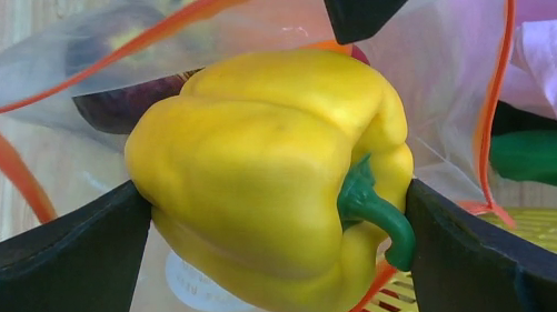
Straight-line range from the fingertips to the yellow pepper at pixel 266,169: 0.049 metres.
